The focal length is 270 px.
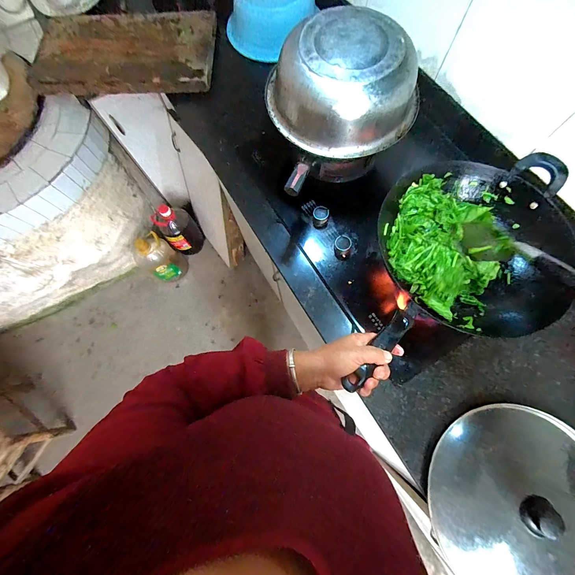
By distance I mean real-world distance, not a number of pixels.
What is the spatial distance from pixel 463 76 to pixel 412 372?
684mm

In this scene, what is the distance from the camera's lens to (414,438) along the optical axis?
1.792 feet

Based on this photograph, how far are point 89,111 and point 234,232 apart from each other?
0.619 m

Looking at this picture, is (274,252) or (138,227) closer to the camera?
(274,252)

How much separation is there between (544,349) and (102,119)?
141.1cm

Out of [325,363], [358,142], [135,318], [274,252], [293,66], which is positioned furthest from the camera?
[135,318]

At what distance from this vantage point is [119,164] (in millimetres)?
1055

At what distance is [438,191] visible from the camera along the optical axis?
0.556 m

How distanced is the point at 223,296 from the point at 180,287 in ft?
0.805

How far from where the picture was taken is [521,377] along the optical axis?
566 millimetres

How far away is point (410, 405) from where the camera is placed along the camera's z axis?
0.563 metres

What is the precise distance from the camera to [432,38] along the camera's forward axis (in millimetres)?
647

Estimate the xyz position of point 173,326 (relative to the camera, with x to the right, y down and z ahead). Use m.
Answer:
(-0.607, 0.209, 1.446)

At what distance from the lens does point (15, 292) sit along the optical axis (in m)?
1.110

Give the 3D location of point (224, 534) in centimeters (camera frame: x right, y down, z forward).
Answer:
(-5.7, 22.1, 24.2)

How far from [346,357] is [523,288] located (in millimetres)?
410

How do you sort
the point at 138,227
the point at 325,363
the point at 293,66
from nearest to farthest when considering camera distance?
the point at 325,363
the point at 293,66
the point at 138,227

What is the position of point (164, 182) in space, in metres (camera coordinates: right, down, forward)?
(-0.589, -0.501, 1.291)

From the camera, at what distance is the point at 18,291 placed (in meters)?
1.116

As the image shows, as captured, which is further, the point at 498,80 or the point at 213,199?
the point at 213,199

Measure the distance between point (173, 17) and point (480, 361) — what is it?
126.3 centimetres

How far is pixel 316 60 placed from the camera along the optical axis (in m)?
0.475
